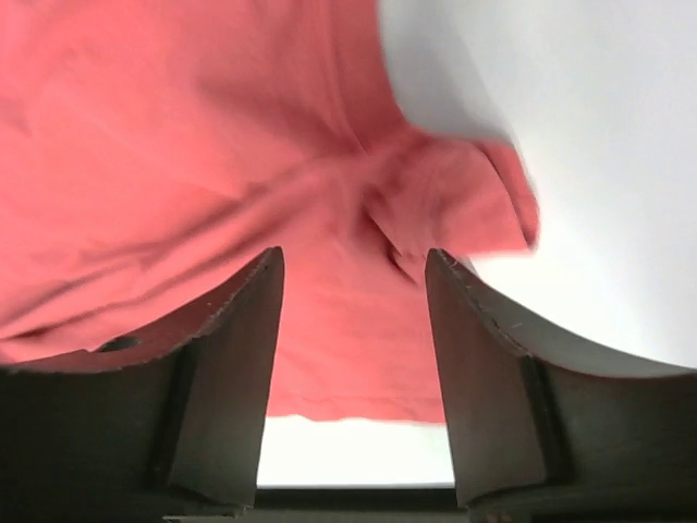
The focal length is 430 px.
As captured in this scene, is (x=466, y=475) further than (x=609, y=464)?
Yes

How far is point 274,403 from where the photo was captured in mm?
304

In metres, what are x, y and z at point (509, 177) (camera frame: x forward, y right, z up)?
(0.197, 0.074, 0.037)

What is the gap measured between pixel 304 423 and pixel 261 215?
6.26 inches

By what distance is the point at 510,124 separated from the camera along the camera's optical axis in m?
0.190

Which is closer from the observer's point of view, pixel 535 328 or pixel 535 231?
pixel 535 328

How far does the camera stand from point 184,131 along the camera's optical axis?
0.230 m

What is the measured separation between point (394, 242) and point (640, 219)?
115 mm

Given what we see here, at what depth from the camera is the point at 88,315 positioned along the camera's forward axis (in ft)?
1.078

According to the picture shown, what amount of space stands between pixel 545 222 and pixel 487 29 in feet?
0.297

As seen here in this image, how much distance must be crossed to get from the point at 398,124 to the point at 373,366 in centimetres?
14.5

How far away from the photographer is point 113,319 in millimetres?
320

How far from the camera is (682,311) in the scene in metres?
0.200

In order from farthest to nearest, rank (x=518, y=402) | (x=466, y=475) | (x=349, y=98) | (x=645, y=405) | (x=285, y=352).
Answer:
(x=285, y=352) → (x=349, y=98) → (x=466, y=475) → (x=518, y=402) → (x=645, y=405)

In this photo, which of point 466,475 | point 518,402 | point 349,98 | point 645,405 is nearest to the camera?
point 645,405

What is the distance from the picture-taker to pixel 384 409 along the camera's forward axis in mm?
277

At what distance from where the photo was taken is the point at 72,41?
230 mm

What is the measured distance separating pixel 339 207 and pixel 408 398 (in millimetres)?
131

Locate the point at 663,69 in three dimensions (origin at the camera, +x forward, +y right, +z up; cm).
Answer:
(16.5, 12.4, 7.3)

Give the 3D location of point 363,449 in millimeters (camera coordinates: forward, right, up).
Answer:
(299, 9, -139)

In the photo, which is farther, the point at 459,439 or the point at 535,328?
the point at 459,439

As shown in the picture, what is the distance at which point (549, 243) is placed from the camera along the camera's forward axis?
0.675 ft

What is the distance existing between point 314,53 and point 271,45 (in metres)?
0.022
